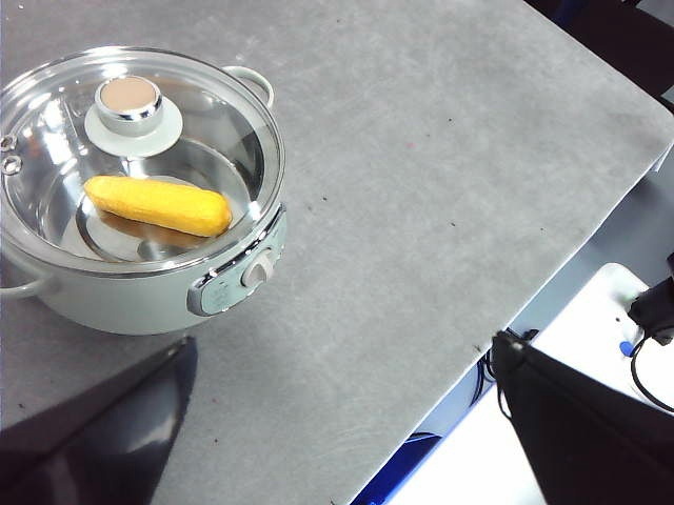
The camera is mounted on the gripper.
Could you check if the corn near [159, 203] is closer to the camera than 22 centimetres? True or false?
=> False
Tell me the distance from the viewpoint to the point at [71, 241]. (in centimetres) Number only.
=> 43.1
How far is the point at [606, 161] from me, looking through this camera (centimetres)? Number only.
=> 71.4
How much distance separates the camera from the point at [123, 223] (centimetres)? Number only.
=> 45.8
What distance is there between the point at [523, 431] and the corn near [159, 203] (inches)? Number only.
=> 14.9
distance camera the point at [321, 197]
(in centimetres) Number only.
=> 57.9
